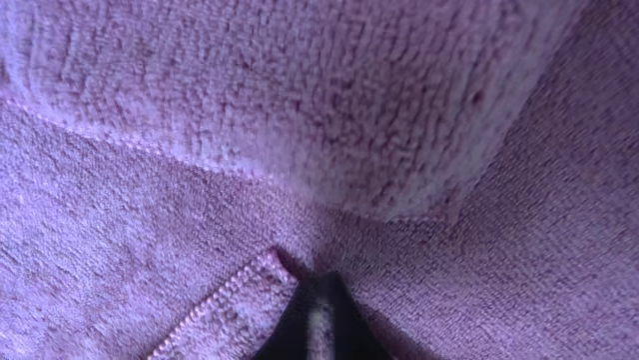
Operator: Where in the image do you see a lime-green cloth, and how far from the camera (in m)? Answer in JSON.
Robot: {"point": null, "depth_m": null}
